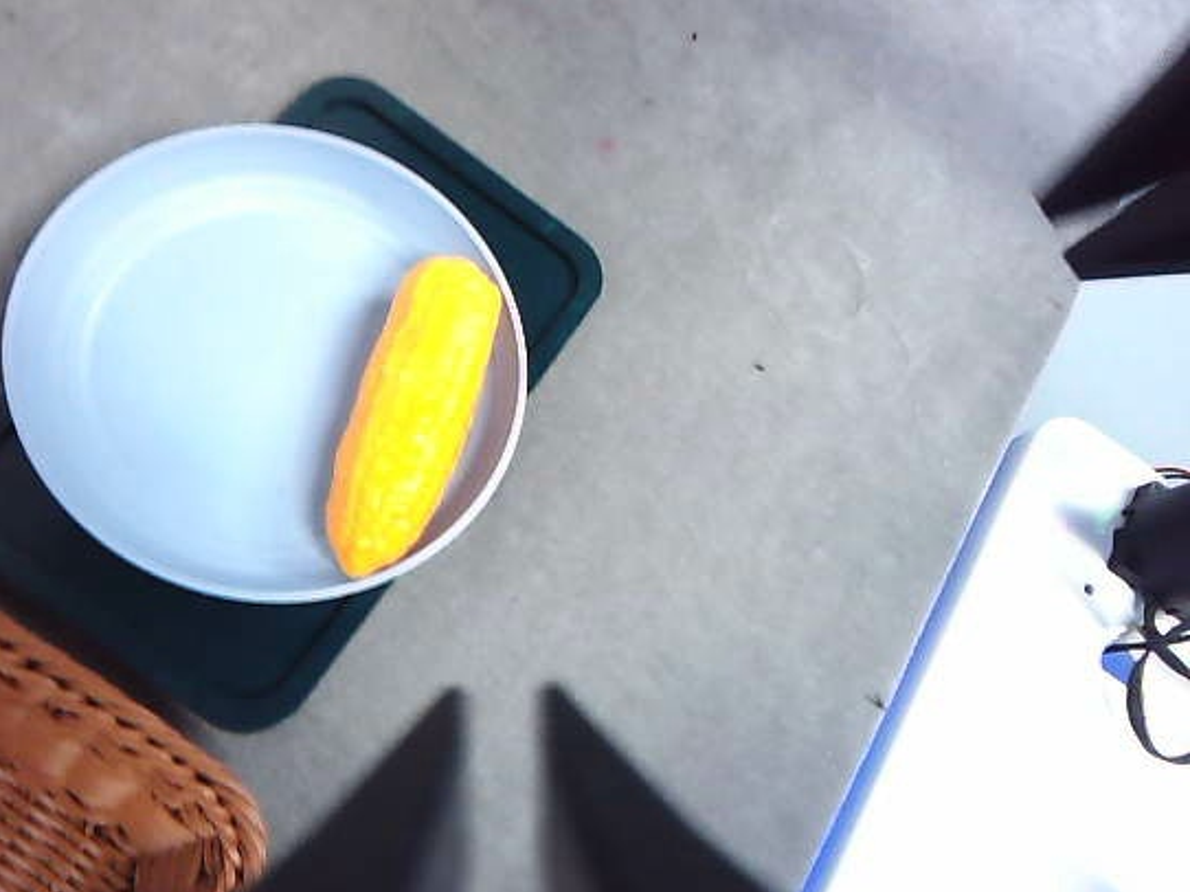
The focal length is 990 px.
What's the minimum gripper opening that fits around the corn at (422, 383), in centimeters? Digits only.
5
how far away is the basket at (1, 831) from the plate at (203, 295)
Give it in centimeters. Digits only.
22
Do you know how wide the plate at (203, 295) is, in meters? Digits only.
0.20
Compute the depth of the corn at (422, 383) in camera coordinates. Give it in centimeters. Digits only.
39
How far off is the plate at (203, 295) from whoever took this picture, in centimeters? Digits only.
43
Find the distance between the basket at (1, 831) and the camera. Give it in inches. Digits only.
14
